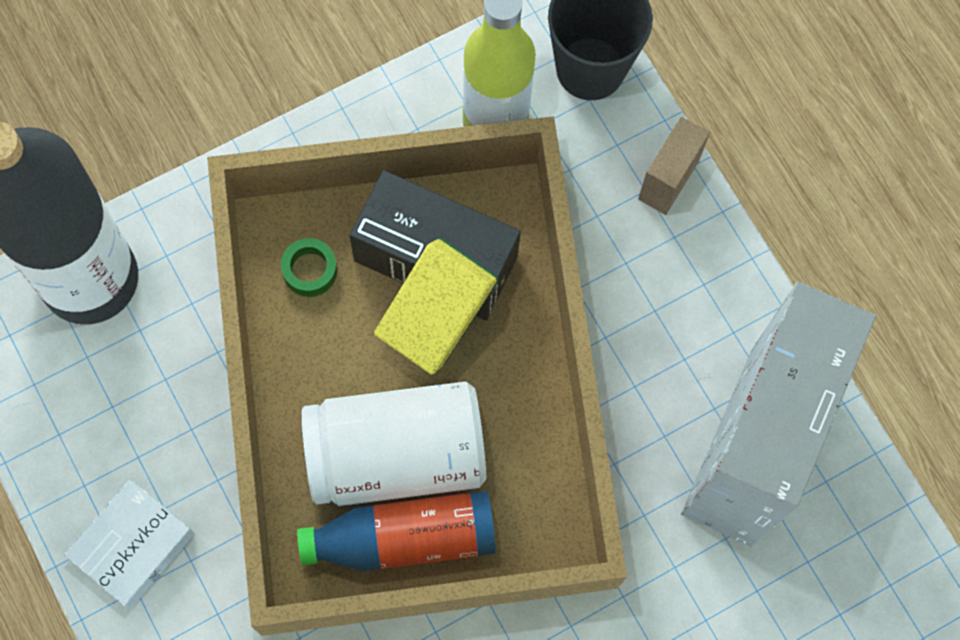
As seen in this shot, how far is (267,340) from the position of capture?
1.441 metres

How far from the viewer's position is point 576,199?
4.875 feet

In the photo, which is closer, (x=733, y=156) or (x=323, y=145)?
(x=323, y=145)

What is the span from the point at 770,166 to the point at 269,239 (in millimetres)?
1174

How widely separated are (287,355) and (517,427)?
21.0 centimetres

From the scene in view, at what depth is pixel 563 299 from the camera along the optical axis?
4.622 feet

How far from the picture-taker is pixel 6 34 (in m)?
2.491

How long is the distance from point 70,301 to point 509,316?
0.375 m

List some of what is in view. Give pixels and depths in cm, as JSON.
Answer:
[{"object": "jar", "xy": [394, 444], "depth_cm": 132.8}, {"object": "box", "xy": [779, 415], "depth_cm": 122.9}]

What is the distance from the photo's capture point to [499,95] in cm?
138.1

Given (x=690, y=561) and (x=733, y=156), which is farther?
(x=733, y=156)

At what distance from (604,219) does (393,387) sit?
244 millimetres

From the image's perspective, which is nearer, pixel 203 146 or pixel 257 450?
pixel 257 450

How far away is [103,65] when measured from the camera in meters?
2.479

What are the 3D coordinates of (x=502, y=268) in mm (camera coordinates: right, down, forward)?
(19, -43, 1388)

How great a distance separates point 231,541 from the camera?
1394mm

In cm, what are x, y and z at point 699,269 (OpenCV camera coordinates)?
(19.5, -4.5, 146.9)

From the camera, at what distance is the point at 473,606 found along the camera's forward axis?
1.373 meters
